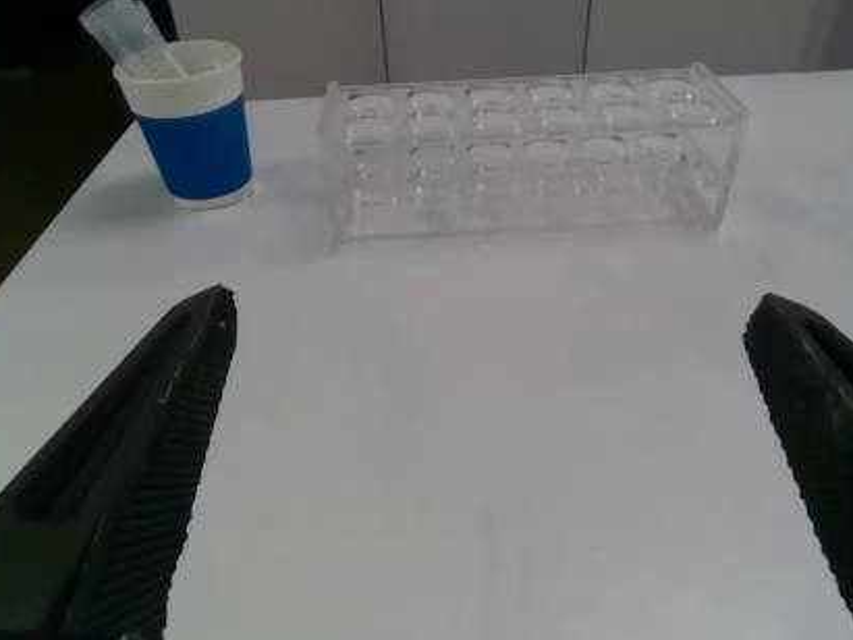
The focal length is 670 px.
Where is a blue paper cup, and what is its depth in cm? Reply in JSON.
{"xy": [187, 109], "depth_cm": 40.7}
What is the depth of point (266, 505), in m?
0.272
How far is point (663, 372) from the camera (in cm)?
31.7
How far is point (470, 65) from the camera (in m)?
1.350
